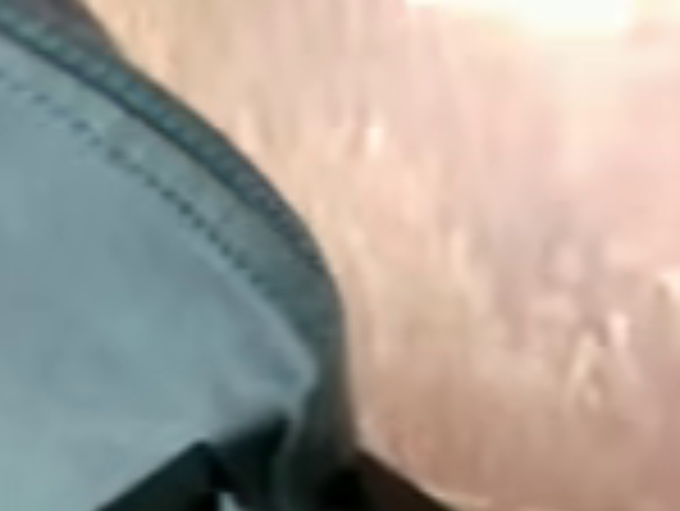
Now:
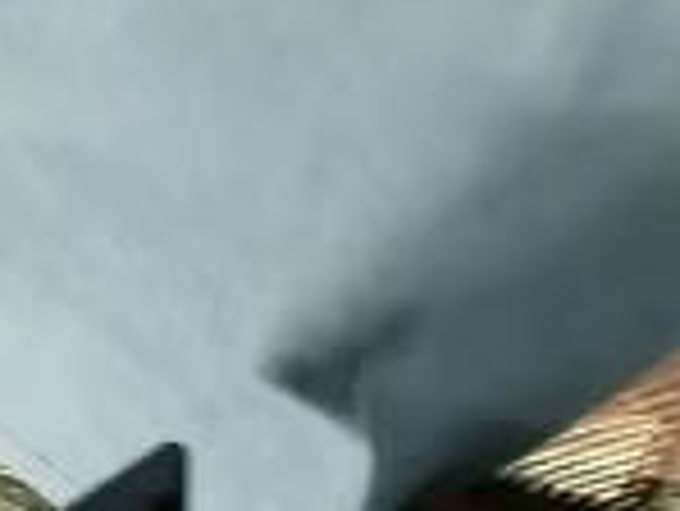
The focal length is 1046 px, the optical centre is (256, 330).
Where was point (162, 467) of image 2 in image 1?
on the gripper
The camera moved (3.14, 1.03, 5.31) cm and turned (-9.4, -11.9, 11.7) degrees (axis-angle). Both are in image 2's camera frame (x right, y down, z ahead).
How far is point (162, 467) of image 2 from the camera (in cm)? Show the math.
Match in image 1: it moves with the camera, so can't triangulate
Depth by eye ≈ 18.4 cm
